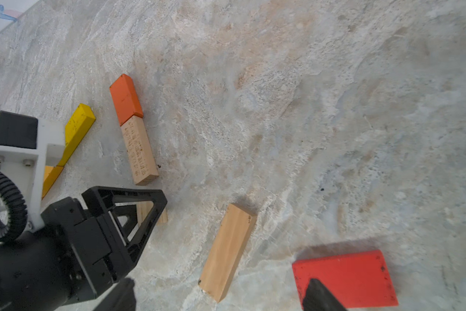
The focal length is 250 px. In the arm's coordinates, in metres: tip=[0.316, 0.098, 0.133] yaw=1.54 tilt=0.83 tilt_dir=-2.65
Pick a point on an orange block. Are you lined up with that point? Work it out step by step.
Orange block: at (126, 102)
Spot straight below the gripper: (295, 251)
Gap right in the picture: about -0.192 m
Gap up in the picture: about 0.151 m
Picture right, in the arm's axes = (cos(yaw), sin(yaw)) = (cos(1.54), sin(1.54)) = (0.031, 1.000)
Picture up, in the arm's axes = (-sin(yaw), cos(yaw)) = (-1.000, 0.031)
Move = gap right * picture right + gap up * picture up = -0.192 * (0.031, 1.000) + 0.151 * (-1.000, 0.031) = (-0.157, -0.187) m
New position = tip + move = (0.316, 0.098) + (-0.157, -0.187) = (0.159, -0.089) m
Distance to move = sqrt((-0.157)^2 + (-0.187)^2) = 0.244 m
Lined up (within 0.02 m)? 0.244 >= 0.02, so no
